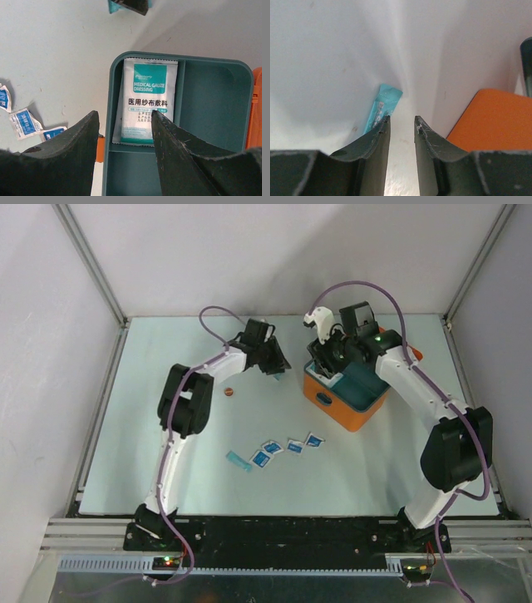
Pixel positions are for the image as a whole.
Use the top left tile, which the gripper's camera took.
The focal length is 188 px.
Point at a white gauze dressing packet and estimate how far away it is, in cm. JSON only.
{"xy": [150, 95], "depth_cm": 20.9}
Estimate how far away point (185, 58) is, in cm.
19.8
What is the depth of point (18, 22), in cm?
30.8
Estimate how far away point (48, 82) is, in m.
0.318
